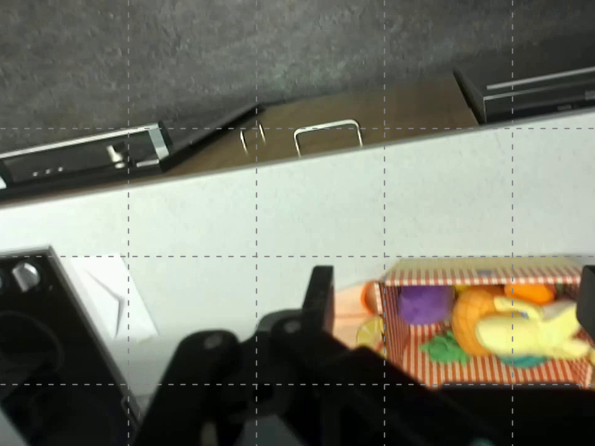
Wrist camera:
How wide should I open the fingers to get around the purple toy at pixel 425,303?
I'd estimate 0.073 m.
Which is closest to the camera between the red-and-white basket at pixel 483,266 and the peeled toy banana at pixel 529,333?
The peeled toy banana is nearer.
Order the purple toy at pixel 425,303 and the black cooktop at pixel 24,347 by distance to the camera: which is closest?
The purple toy, I think.
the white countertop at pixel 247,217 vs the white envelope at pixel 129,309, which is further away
The white envelope lies farther out.
